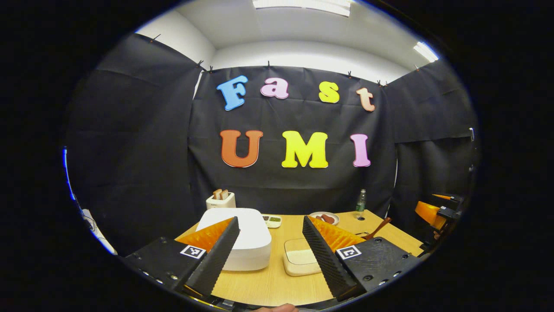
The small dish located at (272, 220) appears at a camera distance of 0.707 meters.
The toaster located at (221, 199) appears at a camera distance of 0.676 meters.
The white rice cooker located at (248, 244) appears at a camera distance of 0.277 meters.
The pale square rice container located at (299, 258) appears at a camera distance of 0.372 meters.
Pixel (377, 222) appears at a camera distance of 0.536 meters.
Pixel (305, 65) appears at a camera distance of 0.961 meters.
